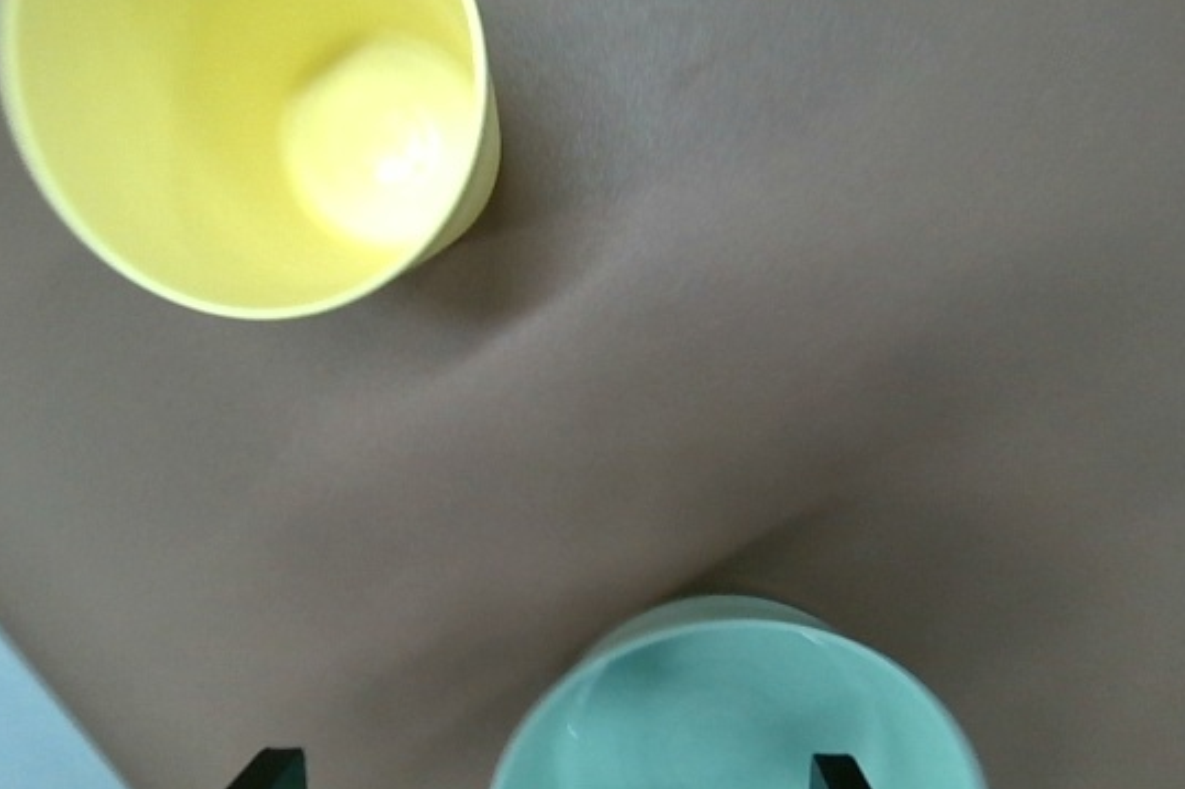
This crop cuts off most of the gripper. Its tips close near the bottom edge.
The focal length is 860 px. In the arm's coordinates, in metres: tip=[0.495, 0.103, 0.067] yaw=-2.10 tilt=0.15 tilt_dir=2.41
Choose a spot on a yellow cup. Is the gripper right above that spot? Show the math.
Yellow cup: at (249, 106)
Going straight down, the gripper lands at: (586, 609)
Gap right in the image ~ -0.071 m
Gap up in the image ~ 0.132 m
Image right, in the arm's axes = (cos(yaw), sin(yaw)) = (cos(-2.10), sin(-2.10)) = (-0.505, -0.863)
Image up, in the arm's axes = (-sin(yaw), cos(yaw)) = (0.863, -0.505)
Move = gap right * image right + gap up * image up = -0.071 * (-0.505, -0.863) + 0.132 * (0.863, -0.505) = (0.150, -0.005) m
Target = tip + move = (0.495, 0.103) + (0.150, -0.005) = (0.645, 0.098) m
Length of the move = sqrt(0.150**2 + (-0.005)**2) = 0.150 m
Lined up (within 0.02 m)? 0.150 >= 0.02, so no
